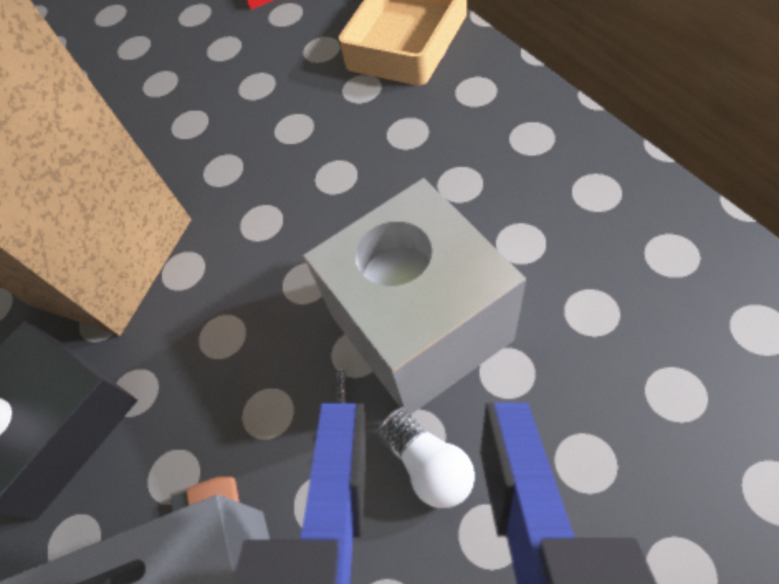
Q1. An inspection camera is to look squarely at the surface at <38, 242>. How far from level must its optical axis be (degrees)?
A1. 0

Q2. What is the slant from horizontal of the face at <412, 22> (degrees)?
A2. 0

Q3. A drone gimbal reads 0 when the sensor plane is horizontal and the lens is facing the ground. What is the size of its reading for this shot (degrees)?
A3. 31

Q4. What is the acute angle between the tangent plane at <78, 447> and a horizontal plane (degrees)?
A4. 90

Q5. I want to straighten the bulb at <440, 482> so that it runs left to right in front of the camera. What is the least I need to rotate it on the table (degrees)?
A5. 49

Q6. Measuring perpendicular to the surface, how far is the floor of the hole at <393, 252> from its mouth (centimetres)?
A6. 2.1

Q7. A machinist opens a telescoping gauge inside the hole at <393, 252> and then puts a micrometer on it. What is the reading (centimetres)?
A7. 3.4

